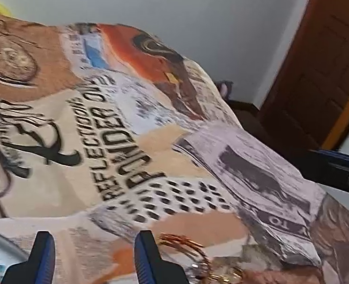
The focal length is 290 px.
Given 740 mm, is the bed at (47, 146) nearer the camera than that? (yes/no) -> yes
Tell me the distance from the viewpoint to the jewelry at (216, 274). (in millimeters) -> 222
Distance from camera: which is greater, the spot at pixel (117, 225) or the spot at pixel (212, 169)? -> spot at pixel (212, 169)
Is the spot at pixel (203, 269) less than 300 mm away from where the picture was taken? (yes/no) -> yes
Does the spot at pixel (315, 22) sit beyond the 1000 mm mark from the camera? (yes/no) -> yes
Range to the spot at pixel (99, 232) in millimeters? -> 237
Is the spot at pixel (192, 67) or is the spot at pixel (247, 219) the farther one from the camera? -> spot at pixel (192, 67)
